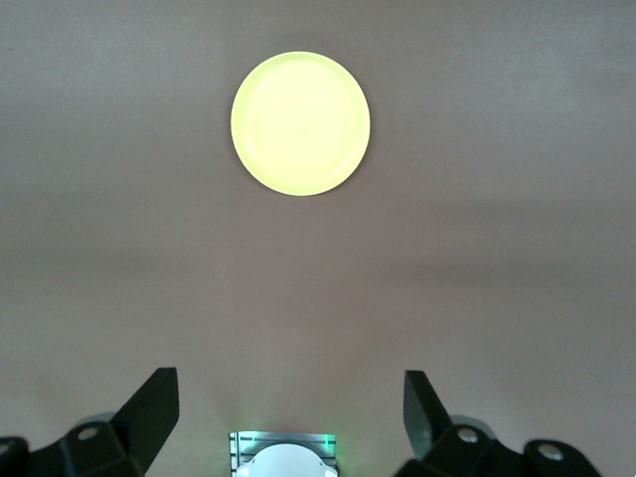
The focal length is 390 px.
How far from the tips of my gripper is the yellow plate at (300,124)? Tell me briefly.
About 0.419 m.
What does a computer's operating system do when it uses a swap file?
It moves some data from RAM to disk storage to free up memory.
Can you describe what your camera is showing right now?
I see a round, pale yellow plate-like disc on a plain grey surface. Two black gripper fingers reach in from the lower corners, and a rounded white part with greenish edges sits between them at the bottom. Nothing is held between the fingers.
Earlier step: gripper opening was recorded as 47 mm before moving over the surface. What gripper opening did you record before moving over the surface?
The recorded gripper opening was 47 mm.
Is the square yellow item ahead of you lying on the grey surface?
The yellow item on the grey surface is round, not square.
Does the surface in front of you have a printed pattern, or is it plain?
It is plain grey, with only faint smudges of shadow and soft light.
